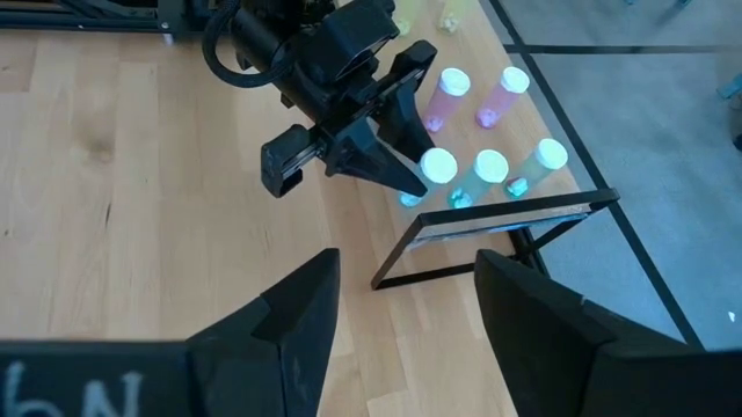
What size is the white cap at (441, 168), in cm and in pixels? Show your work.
Real size ≈ 2.8 cm
Edge pixels: (425, 152), (452, 178)
Apparent size = √((452 − 425)² + (178 − 152)²) = 37 px
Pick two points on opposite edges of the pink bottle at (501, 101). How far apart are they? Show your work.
Real size ≈ 6.6 cm
Edge pixels: (484, 128), (521, 71)
Apparent size = √((521 − 484)² + (128 − 71)²) = 68 px
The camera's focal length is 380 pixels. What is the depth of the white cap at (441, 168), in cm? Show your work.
Depth = focal length × real size / apparent size = 380 × 2.8 / 37 = 28.8 cm
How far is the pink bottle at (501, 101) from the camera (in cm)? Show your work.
Depth = focal length × real size / apparent size = 380 × 6.6 / 68 = 36.9 cm
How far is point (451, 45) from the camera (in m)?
0.446
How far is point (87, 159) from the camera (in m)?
0.435
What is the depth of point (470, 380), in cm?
41.6
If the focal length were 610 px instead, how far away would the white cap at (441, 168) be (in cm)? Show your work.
Depth = focal length × real size / apparent size = 610 × 2.8 / 37 = 46.2 cm
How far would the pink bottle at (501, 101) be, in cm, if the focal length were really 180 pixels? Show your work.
Depth = focal length × real size / apparent size = 180 × 6.6 / 68 = 17.5 cm
